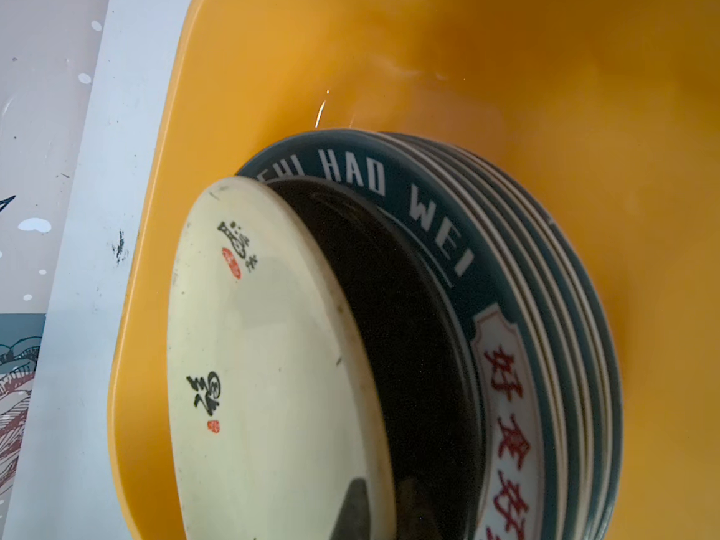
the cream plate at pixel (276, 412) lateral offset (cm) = left by 3.7
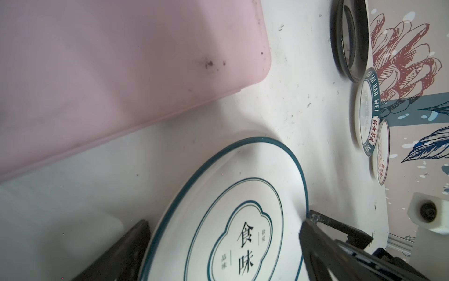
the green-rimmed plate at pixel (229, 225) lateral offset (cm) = right by 0.6
